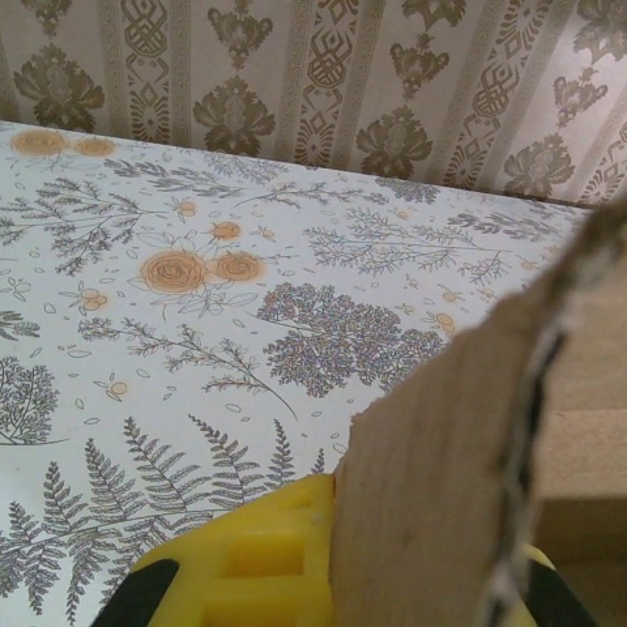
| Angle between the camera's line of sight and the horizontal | 45° |
